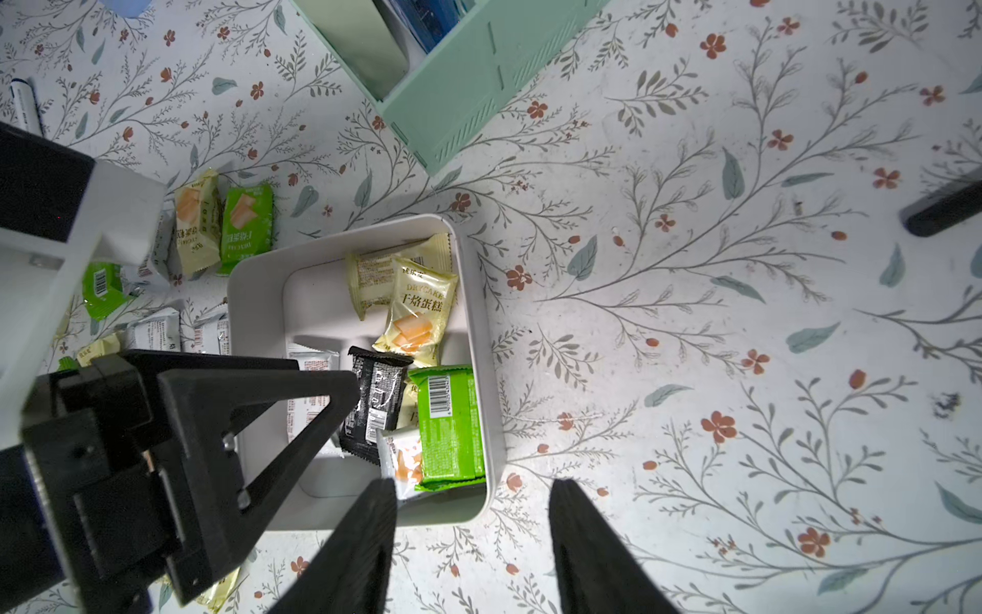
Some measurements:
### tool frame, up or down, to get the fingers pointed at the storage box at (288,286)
Down

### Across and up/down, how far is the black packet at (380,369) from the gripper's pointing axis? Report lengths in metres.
Left by 0.077 m, then down by 0.077 m

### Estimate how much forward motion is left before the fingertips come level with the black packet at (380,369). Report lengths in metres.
About 0.155 m

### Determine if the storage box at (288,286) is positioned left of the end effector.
Yes

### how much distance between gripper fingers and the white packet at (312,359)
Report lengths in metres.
About 0.248 m

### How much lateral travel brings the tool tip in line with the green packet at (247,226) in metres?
Left by 0.214 m

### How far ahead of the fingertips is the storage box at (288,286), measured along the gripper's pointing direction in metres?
About 0.225 m

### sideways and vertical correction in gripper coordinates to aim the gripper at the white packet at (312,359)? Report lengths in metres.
Left by 0.144 m, then down by 0.088 m

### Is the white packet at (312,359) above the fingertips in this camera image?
Yes

